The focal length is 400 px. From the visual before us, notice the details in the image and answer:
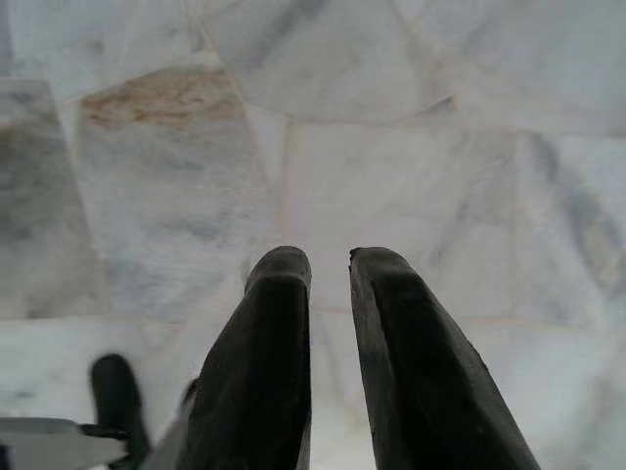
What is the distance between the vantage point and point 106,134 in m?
0.689

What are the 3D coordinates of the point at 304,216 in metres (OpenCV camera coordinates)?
(-0.013, -0.026, 0.669)

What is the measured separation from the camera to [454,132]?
679mm

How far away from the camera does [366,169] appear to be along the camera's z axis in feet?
2.209

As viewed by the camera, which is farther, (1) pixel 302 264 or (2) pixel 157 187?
(2) pixel 157 187

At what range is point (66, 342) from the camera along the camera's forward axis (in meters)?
0.662

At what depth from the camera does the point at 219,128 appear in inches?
26.92

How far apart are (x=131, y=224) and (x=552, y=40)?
87.1 cm

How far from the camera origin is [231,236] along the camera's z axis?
0.669 m

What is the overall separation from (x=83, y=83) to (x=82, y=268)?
0.329 meters

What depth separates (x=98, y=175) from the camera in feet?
2.241

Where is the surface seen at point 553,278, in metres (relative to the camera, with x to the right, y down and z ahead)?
(0.404, 0.077, 0.656)

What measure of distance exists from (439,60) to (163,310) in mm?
646

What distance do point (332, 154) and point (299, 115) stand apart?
0.089 m

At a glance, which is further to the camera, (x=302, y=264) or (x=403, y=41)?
(x=403, y=41)

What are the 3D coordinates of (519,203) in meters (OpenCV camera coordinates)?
(0.353, -0.049, 0.666)

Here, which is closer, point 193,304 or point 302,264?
point 302,264

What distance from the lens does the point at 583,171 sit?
675 millimetres

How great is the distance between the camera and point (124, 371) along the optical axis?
2.130 ft

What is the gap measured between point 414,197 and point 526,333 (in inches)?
11.50

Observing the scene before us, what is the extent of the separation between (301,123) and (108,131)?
13.40 inches
